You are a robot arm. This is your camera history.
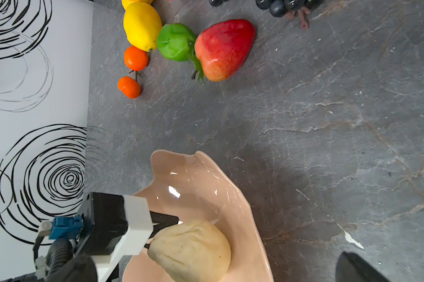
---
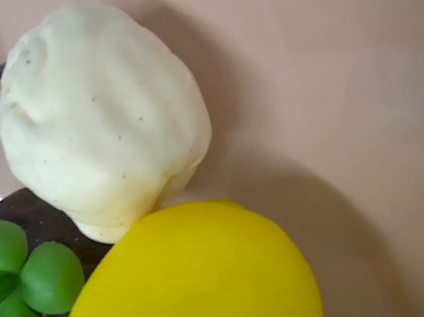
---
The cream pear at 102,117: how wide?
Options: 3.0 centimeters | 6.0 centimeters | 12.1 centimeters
6.0 centimeters
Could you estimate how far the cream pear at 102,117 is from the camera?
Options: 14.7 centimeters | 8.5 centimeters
8.5 centimeters
